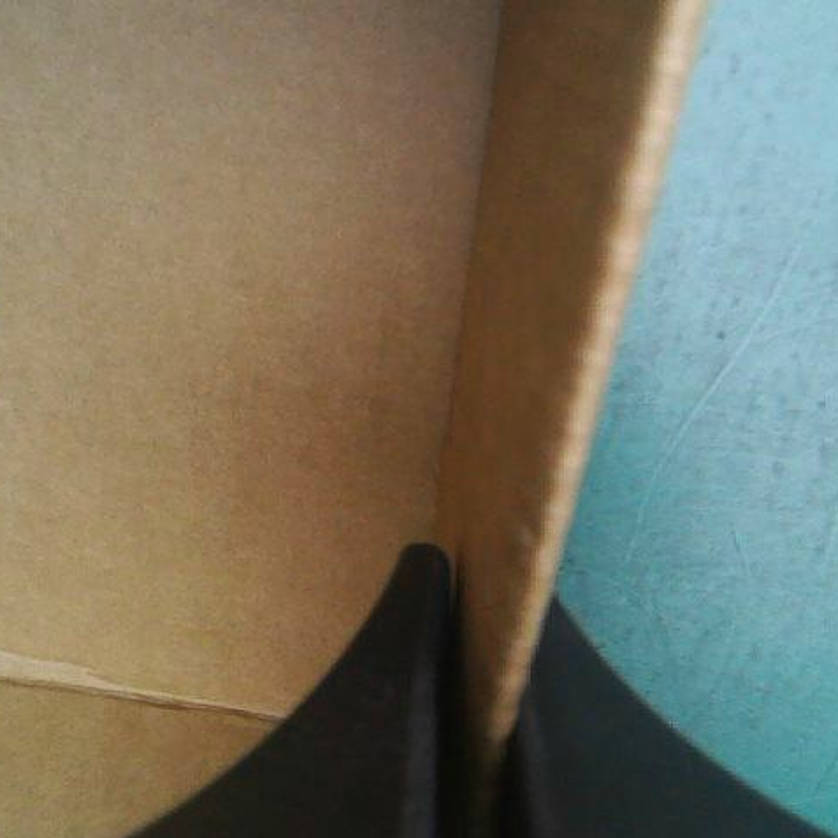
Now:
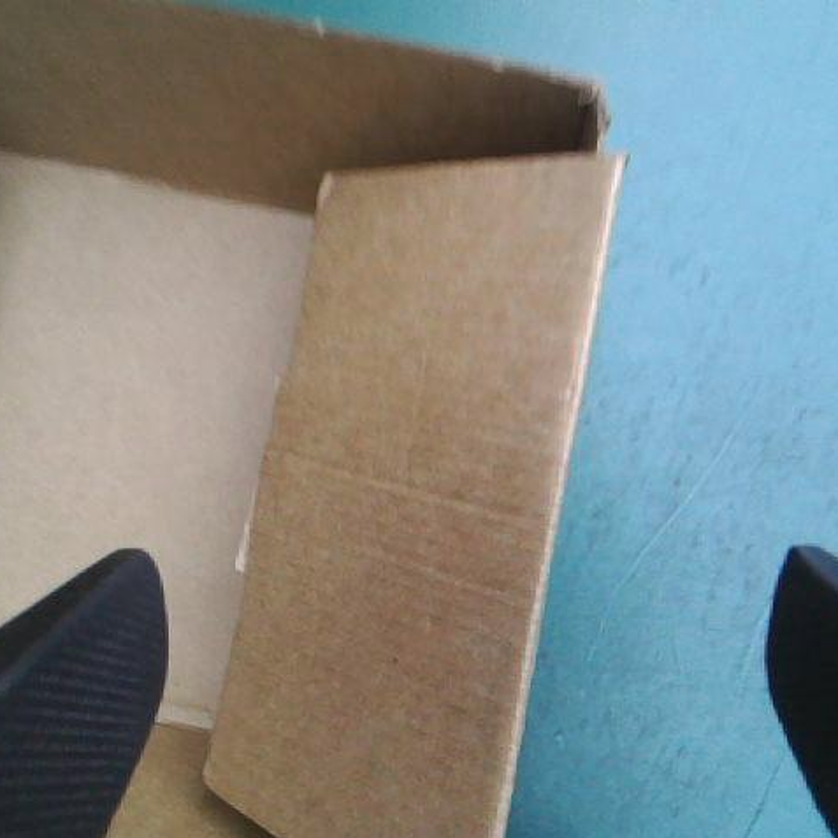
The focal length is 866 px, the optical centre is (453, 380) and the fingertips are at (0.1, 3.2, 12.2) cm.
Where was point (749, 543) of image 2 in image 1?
[823, 400]
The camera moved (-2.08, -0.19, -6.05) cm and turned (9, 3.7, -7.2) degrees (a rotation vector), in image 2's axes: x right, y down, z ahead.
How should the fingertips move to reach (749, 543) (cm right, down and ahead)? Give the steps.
Same point in image 1: (823, 400)
Lens distortion: small
With the camera's turn undone = (823, 400) rotated by (-9, -3.7, 7.2) degrees = (751, 578)
Shift in y = 578 - 543 = 35 px
Pixels from centre = 578 - 380 = 198 px
Depth = (focal length * move down - pixels from centre * move ahead) / shift = (866 * (-0.19) - 198 * (-6.05)) / 35 = (-164.54 - (-1197.9)) / 35 = 1033.36 / 35 = 29.5 cm
Right of the camera = (x - centre x) * depth / focal length = (749 - 453) * 29.5 / 866 = 10.1 cm
Down from the camera = (y - centre y) * depth / focal length = (543 - 380) * 29.5 / 866 = 5.6 cm
From the fingertips = (right, down, depth) - fingertips = (10.1, 5.6, 29.5) - (0.1, 3.2, 12.2) = (10.0, 2.4, 17.3) cm
Would closing now pinch that exact spot? no
